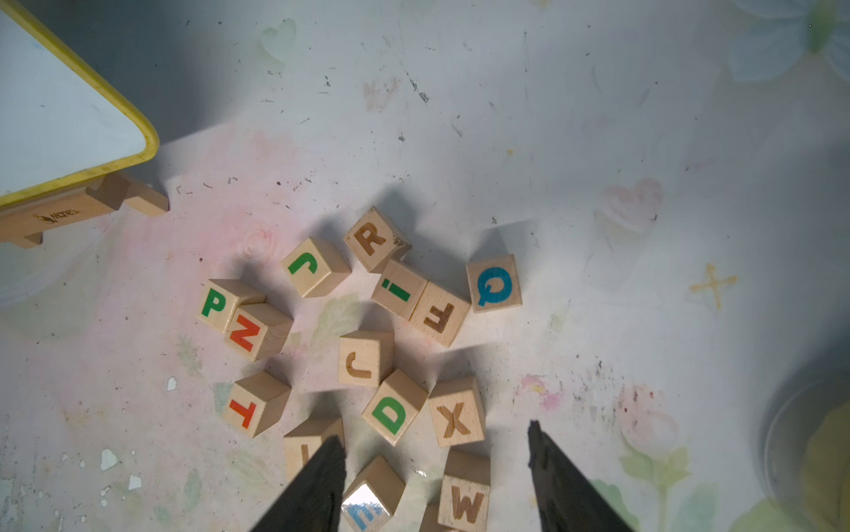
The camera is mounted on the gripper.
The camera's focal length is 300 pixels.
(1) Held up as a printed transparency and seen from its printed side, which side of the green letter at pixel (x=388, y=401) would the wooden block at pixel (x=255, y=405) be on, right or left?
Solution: left
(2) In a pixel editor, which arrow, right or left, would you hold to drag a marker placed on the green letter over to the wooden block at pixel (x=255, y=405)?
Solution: left
